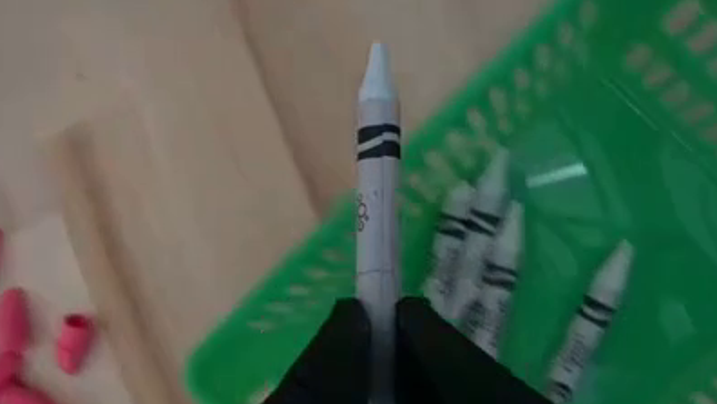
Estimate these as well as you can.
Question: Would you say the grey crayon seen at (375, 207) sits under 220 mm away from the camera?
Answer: yes

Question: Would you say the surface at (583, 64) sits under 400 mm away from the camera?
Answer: yes

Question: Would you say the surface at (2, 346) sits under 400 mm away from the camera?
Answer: yes

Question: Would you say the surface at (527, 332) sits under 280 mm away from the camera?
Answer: yes

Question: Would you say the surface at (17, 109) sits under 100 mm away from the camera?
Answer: no

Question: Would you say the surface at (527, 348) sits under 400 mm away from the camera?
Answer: yes

